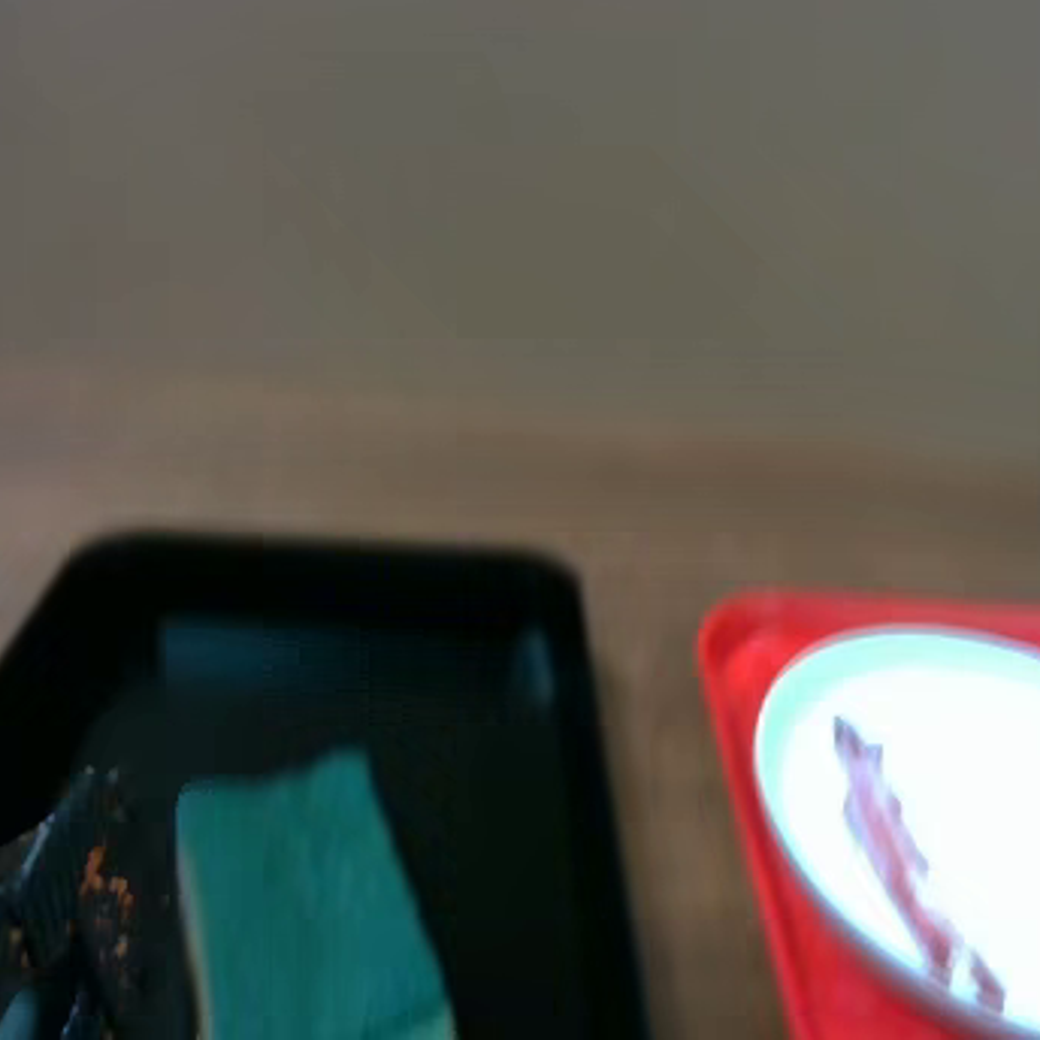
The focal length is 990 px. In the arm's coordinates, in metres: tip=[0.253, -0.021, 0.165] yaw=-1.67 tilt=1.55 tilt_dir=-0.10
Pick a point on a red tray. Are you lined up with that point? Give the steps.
Red tray: pixel (841, 984)
Going straight down, the gripper lands: below the image
Error right in the image ≈ 0.085 m
Error up in the image ≈ 0.120 m
Image right, in the arm's axes = (cos(yaw), sin(yaw)) = (cos(-1.67), sin(-1.67)) = (-0.099, -0.995)
Image up, in the arm's axes = (-sin(yaw), cos(yaw)) = (0.995, -0.099)
Move = error right * image right + error up * image up = 0.085 * (-0.099, -0.995) + 0.120 * (0.995, -0.099) = (0.111, -0.096) m
New position = tip + move = (0.253, -0.021) + (0.111, -0.096) = (0.364, -0.117) m
Distance to move = sqrt(0.111^2 + (-0.096)^2) = 0.147 m
Lined up (within 0.02 m)? 0.147 >= 0.02, so no
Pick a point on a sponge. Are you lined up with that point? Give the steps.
Sponge: pixel (309, 950)
Going straight down, the gripper lands: below the image
Error right in the image ≈ -0.060 m
Error up in the image ≈ 0.089 m
Image right, in the arm's axes = (cos(yaw), sin(yaw)) = (cos(-1.67), sin(-1.67)) = (-0.099, -0.995)
Image up, in the arm's axes = (-sin(yaw), cos(yaw)) = (0.995, -0.099)
Move = error right * image right + error up * image up = -0.060 * (-0.099, -0.995) + 0.089 * (0.995, -0.099) = (0.094, 0.051) m
New position = tip + move = (0.253, -0.021) + (0.094, 0.051) = (0.347, 0.030) m
Distance to move = sqrt(0.094^2 + 0.051^2) = 0.107 m
Lined up (within 0.02 m)? 0.107 >= 0.02, so no
